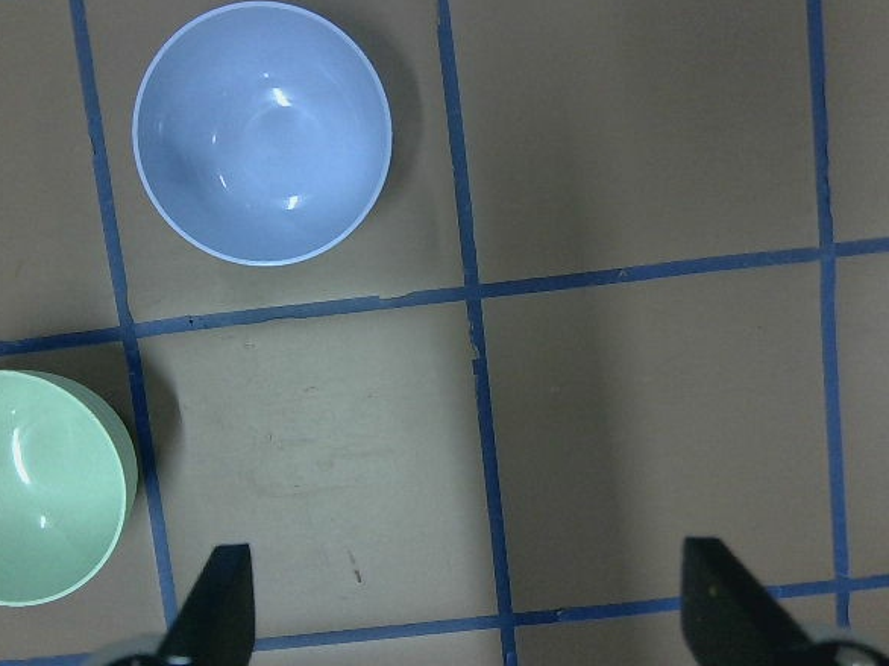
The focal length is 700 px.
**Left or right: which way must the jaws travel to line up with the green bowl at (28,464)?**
left

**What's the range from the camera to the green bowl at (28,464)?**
around 49.5 cm

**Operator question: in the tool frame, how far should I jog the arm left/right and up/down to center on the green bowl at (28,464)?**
left by 28.2 cm / down by 9.3 cm

